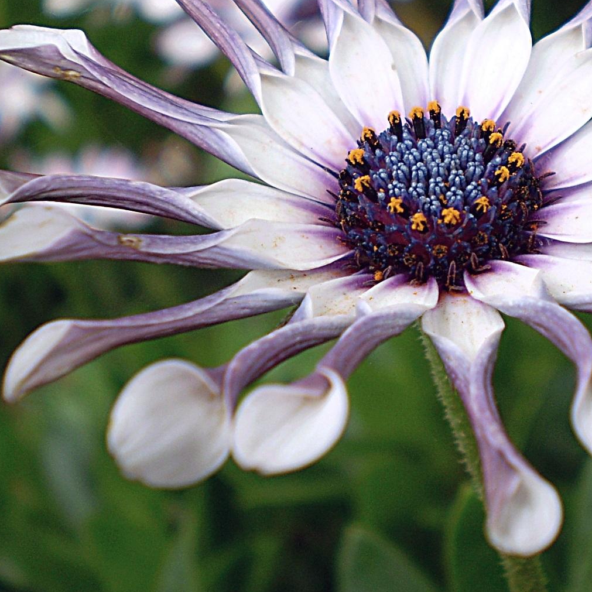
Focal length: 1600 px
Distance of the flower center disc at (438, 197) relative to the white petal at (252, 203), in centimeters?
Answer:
~1.3 cm
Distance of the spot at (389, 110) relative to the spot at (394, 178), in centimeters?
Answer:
~0.6 cm
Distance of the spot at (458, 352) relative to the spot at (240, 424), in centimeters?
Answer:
~1.4 cm
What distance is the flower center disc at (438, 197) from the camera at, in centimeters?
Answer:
About 10.5 cm from the camera.
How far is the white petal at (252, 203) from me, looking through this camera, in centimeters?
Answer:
Somewhere near 10.0 cm.
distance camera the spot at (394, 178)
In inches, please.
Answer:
The spot at (394, 178) sits about 4.1 in away.
